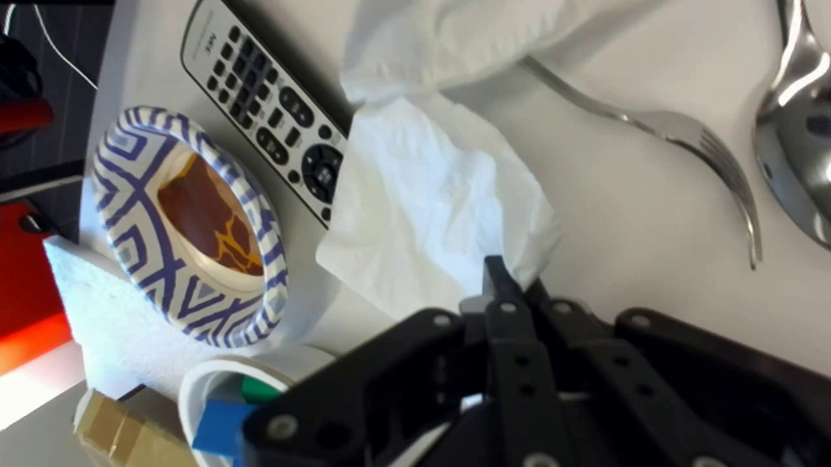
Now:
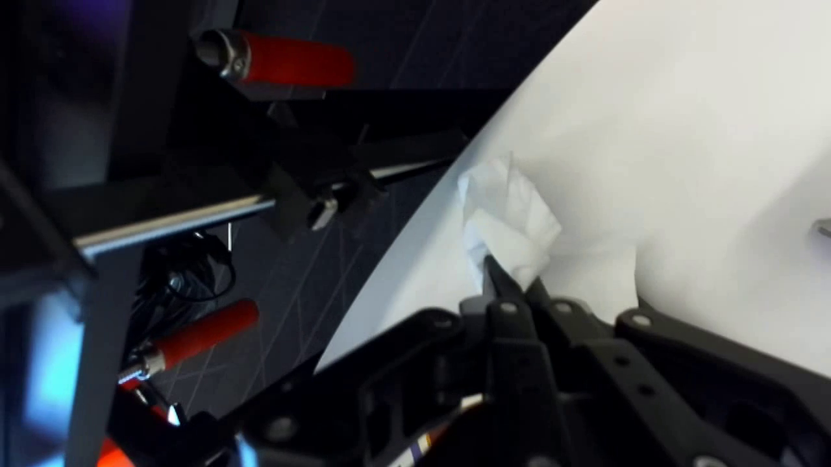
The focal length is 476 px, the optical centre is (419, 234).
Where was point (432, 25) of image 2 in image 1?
out of view
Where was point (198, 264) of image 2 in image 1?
[6, 70]
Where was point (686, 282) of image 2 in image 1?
[309, 35]
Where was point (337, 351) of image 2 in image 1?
[97, 135]
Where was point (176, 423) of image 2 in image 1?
out of view
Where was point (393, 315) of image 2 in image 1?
[128, 93]
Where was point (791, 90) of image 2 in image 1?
out of view
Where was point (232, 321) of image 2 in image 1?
[22, 117]
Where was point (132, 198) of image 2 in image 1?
out of view
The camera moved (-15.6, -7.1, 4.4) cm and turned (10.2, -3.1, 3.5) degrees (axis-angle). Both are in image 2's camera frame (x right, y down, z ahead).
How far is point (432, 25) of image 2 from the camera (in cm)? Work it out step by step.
Match in image 1: out of view, so can't triangulate
Estimated depth ≈ 97.9 cm
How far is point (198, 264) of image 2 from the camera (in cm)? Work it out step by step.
Match in image 1: (6, 70)
Lens distortion: small
Without the rotation = (6, 70) rotated by (-10.2, 3.1, -3.5) degrees = (58, 187)
Disparity in x = 58 − 198 = -140 px
Pixels from centre = 58 − 419 = -361 px
Depth = (focal length × move right − pixels from centre × move ahead) ÷ disparity = (476 × (-15.6) − (-361) × 4.4) ÷ (-140) = (-7425.6 − (-1588.4)) ÷ (-140) = -5837.2 ÷ (-140) = 41.7 cm
